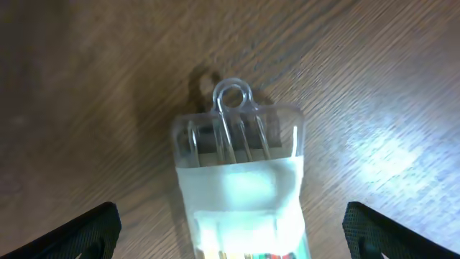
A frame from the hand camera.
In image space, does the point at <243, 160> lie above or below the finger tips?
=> above
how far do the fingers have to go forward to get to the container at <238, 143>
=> 5.6cm
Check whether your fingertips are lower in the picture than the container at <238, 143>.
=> yes
